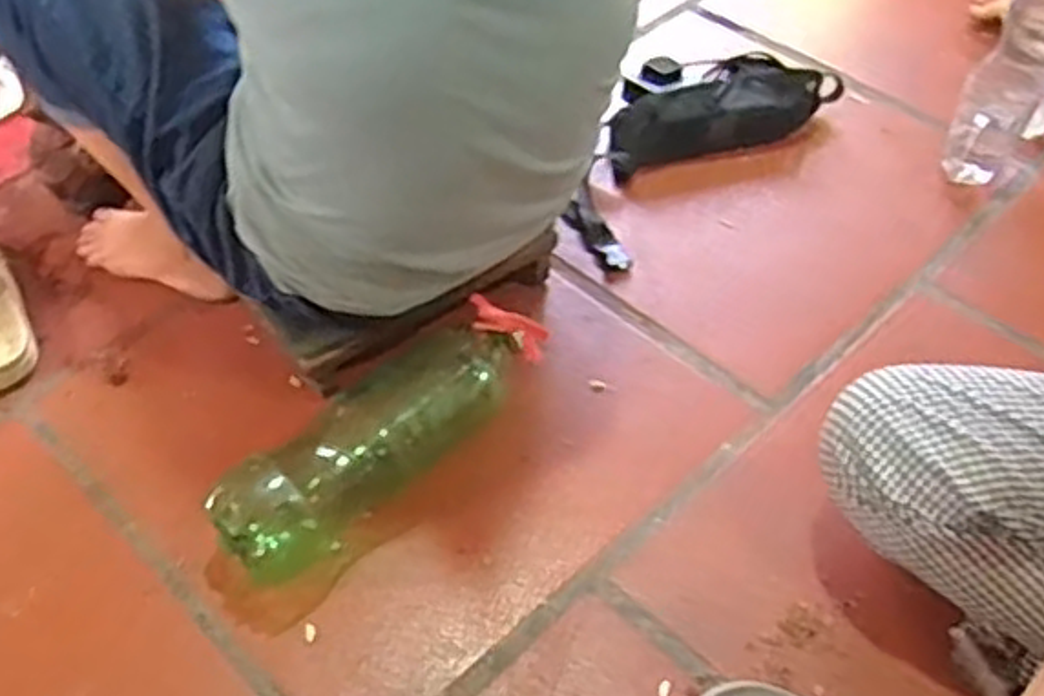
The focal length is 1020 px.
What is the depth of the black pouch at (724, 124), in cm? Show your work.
Edges: (605, 151), (845, 85)
Actual size: about 30.0 cm
Size in the image = sqrt((845 - 605)^2 + (151 - 85)^2) = 249 px
Distance = focal length * actual size / size in the image = 1020 * 30.0 / 249 = 122.9 cm
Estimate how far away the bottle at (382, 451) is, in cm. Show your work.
Edges: (226, 553), (522, 331)
Actual size: about 32.6 cm
Size in the image = sqrt((522 - 226)^2 + (553 - 331)^2) = 370 px
Distance = focal length * actual size / size in the image = 1020 * 32.6 / 370 = 89.9 cm
